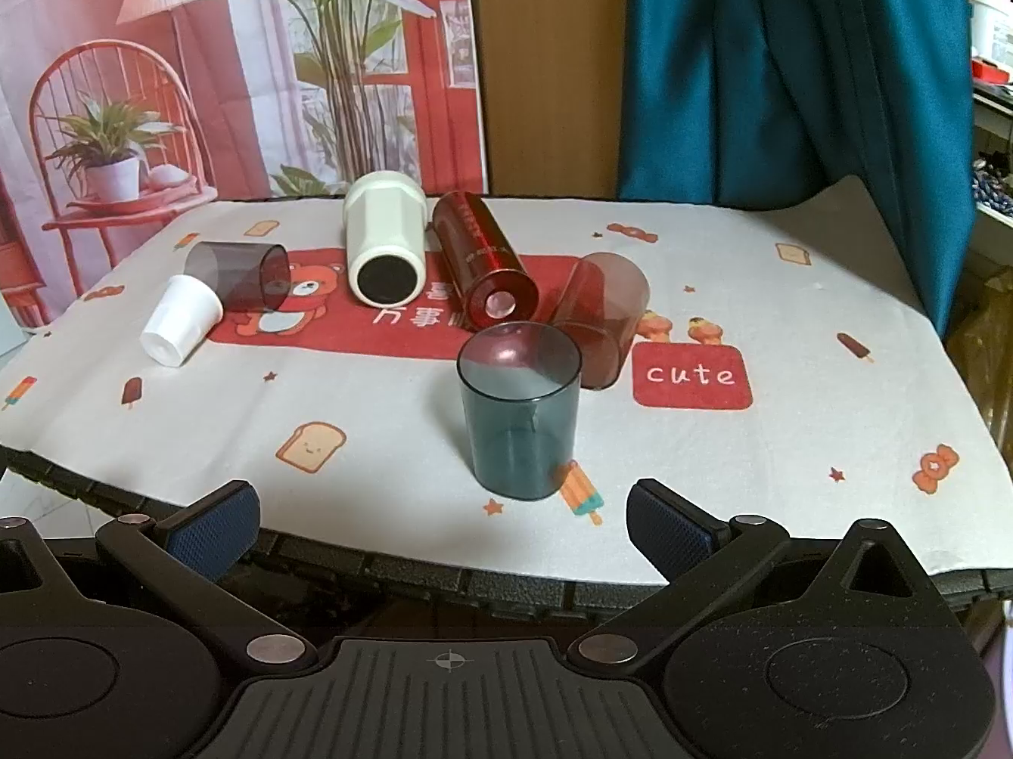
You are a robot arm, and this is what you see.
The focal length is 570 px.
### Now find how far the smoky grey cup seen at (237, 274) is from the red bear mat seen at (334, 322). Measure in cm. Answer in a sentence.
I'd say 10.4 cm.

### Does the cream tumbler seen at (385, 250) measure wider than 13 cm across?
no

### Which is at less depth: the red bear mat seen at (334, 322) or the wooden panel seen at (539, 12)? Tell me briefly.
Going with the red bear mat.

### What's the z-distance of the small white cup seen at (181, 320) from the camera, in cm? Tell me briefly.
Depth: 46.4 cm.

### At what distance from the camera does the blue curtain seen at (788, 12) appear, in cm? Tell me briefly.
39.9 cm or so.

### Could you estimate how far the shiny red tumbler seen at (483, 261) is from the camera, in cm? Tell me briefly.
Approximately 46.1 cm.

